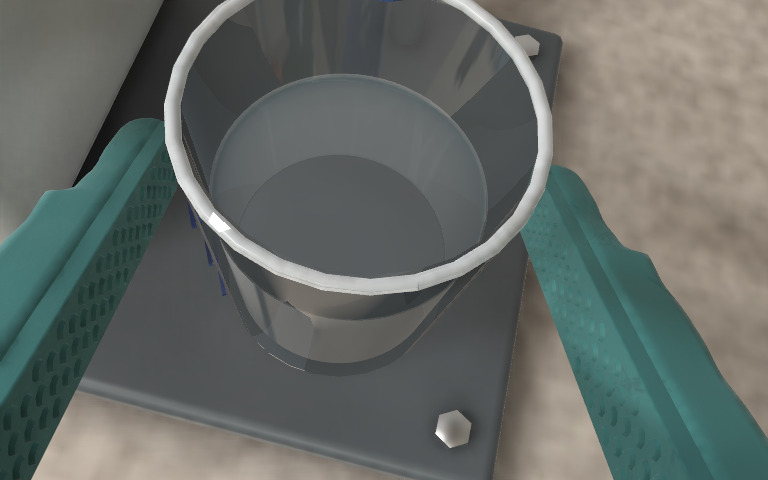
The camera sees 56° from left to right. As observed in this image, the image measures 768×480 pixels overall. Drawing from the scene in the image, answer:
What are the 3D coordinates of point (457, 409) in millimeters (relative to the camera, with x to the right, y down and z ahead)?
(20, 45, 193)

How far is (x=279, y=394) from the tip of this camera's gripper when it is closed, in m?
0.063

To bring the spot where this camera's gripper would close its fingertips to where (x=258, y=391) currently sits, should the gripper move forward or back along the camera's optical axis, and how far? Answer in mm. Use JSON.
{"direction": "forward", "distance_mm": 21}

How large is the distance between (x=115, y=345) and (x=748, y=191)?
0.690 ft

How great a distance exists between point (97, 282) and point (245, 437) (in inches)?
3.53

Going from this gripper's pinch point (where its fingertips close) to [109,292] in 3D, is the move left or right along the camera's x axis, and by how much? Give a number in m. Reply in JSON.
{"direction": "left", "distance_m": 0.039}

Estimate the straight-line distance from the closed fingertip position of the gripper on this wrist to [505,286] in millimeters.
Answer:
66

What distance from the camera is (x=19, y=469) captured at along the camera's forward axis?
8.8 centimetres

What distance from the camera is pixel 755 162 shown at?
25.4cm

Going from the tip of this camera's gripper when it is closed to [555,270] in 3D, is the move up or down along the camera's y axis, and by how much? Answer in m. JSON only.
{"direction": "down", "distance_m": 0.021}

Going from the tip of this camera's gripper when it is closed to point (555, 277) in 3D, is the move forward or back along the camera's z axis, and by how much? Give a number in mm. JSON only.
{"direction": "back", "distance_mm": 24}

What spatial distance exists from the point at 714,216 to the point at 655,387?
162 mm

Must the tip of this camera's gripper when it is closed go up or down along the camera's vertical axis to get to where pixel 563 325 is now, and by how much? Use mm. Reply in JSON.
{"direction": "down", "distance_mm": 31}

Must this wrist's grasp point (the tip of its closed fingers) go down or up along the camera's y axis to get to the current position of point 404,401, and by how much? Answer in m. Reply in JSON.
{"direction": "down", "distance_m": 0.058}

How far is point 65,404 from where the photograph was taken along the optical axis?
104 mm

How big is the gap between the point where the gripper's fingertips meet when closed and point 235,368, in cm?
6.3

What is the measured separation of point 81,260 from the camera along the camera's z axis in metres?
0.109

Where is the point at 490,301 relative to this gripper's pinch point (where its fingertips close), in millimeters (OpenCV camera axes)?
(37, 33, 39)

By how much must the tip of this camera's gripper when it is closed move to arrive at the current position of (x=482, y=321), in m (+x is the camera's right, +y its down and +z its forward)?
(0.035, 0.038, 0.037)

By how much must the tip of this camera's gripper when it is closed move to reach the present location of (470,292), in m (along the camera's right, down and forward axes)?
(0.032, 0.030, 0.040)
